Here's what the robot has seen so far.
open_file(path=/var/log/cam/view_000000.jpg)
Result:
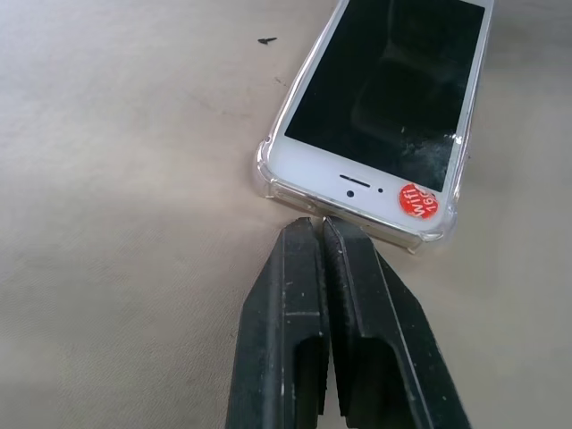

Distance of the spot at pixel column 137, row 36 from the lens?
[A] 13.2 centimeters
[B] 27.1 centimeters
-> A
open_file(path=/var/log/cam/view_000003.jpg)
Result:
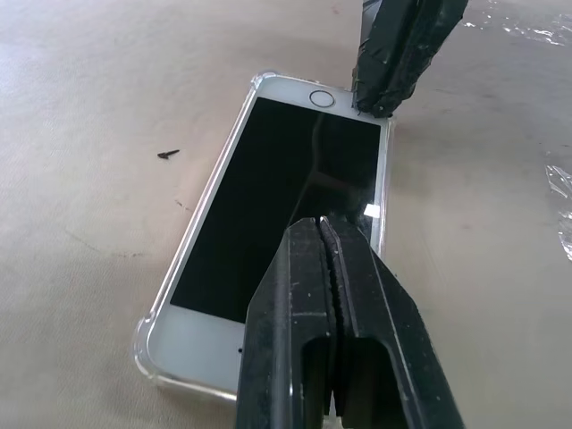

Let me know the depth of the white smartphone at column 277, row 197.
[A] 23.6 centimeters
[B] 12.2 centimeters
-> B
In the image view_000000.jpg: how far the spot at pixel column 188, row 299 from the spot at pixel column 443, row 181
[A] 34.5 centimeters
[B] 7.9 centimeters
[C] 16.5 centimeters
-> B
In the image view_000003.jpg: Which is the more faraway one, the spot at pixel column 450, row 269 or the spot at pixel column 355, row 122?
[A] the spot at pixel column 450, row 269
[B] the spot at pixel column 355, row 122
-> B
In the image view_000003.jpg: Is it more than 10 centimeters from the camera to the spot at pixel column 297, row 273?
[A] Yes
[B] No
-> B
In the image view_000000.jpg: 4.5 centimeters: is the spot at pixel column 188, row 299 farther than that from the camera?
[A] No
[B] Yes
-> B
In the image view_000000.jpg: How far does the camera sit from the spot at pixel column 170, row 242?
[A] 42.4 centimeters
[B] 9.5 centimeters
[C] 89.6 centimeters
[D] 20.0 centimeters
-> B
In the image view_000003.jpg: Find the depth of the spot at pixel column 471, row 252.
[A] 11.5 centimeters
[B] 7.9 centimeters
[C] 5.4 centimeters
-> A
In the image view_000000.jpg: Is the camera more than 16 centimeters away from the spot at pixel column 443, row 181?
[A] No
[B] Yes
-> A
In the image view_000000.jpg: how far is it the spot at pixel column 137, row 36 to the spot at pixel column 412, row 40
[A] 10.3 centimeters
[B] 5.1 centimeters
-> A
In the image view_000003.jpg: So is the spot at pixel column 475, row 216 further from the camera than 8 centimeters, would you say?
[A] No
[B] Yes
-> B
